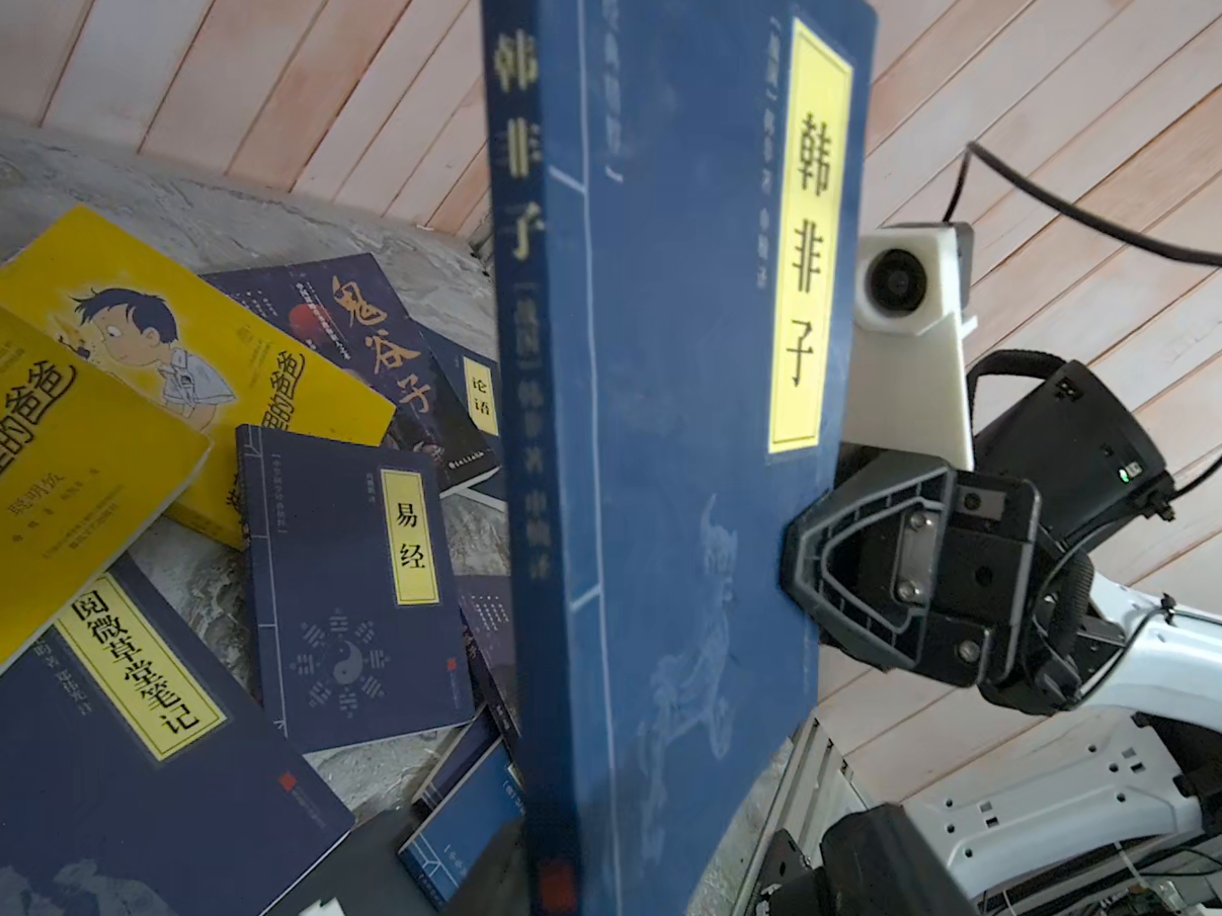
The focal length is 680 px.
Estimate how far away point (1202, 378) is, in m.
0.690
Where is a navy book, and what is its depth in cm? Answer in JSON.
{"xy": [359, 628], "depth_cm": 41.1}
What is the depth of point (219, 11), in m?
0.493
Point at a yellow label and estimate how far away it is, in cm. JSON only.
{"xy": [818, 71], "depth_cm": 14.9}
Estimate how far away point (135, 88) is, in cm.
49.4
